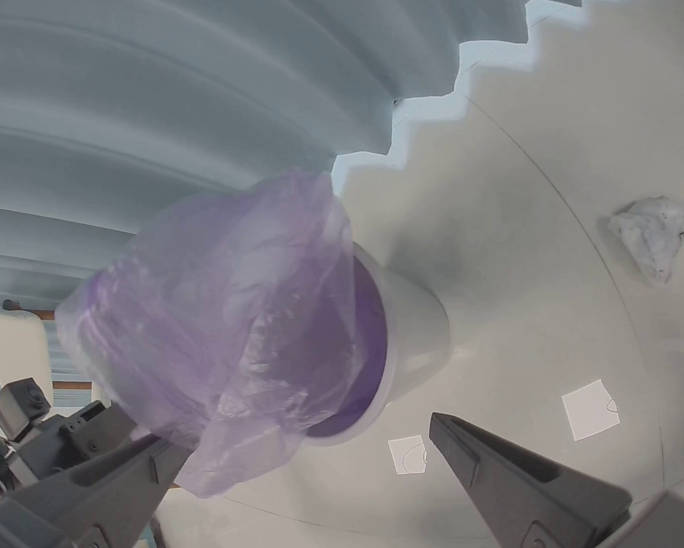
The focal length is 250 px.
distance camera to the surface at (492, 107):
382 millimeters.
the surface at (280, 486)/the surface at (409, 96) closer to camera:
The surface at (409, 96).
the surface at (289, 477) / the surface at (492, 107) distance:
954 millimeters.
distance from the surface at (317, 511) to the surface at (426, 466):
347 millimeters.
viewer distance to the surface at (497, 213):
367 millimeters.
